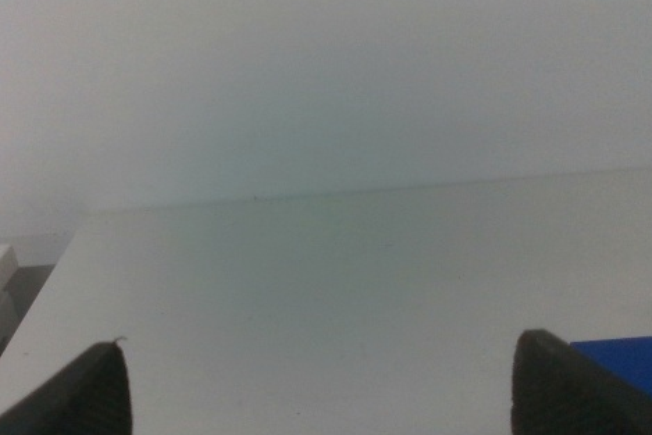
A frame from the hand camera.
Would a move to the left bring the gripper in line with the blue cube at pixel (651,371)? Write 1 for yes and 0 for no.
0
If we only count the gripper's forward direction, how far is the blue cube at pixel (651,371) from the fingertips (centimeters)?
15.2 cm
